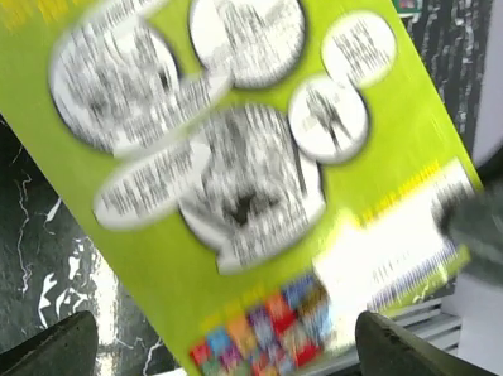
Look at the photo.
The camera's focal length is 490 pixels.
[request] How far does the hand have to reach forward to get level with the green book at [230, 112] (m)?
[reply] 0.051 meters.
